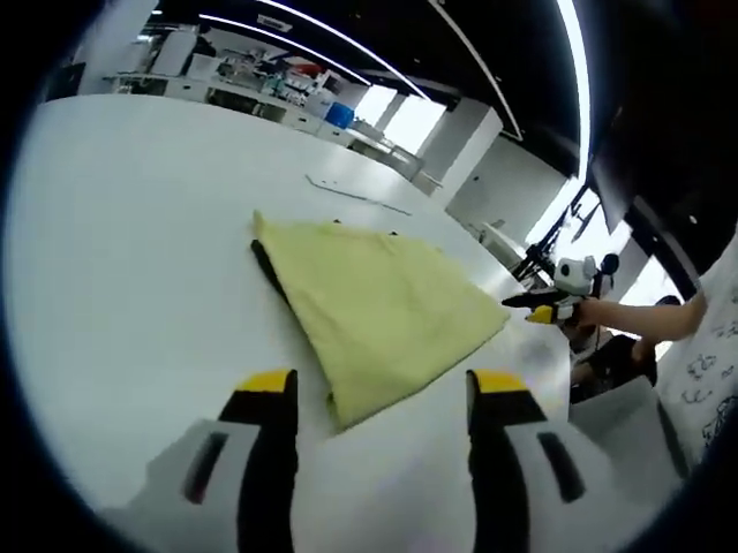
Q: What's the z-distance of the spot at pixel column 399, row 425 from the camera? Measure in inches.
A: The depth is 5.5 inches.
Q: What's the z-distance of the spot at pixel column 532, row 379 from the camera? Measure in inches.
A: The depth is 11.5 inches.
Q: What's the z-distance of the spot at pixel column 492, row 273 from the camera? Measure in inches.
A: The depth is 25.5 inches.
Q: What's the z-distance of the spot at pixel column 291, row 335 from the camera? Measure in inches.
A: The depth is 6.0 inches.
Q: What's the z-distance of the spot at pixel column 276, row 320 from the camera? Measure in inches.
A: The depth is 6.1 inches.
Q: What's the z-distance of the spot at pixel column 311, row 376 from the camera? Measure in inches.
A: The depth is 5.4 inches.
